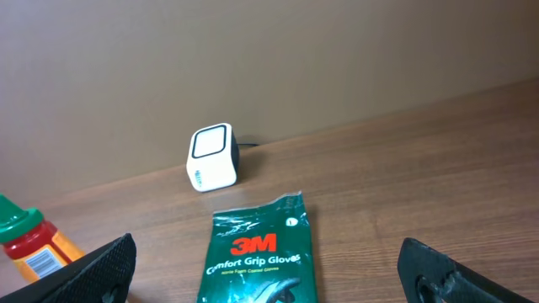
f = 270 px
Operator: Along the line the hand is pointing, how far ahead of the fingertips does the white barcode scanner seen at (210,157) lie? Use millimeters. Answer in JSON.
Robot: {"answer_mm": 385}
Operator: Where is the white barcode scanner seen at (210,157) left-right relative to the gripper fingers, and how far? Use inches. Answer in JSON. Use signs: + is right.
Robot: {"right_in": -4.2}
